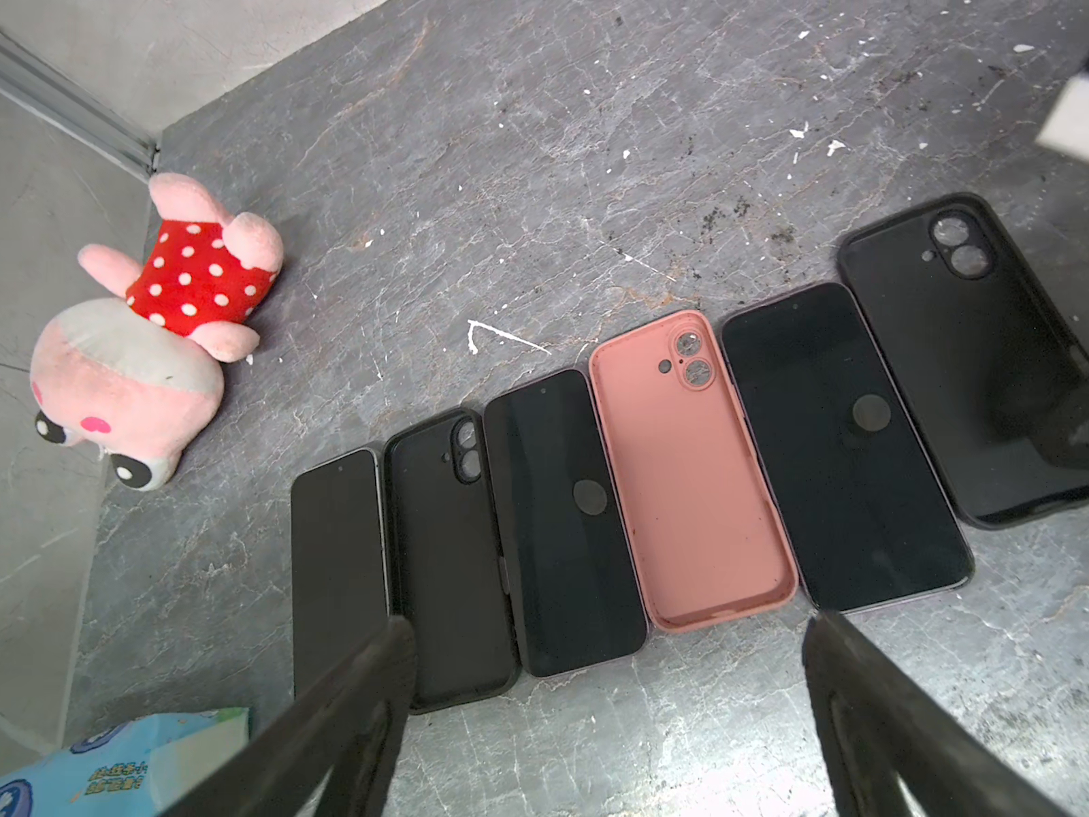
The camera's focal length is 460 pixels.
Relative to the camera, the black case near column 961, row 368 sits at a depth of 9 inches.
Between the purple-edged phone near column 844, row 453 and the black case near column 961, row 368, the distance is 3 inches.
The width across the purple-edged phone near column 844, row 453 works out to 3 inches.
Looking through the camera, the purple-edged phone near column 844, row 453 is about 9 inches away.
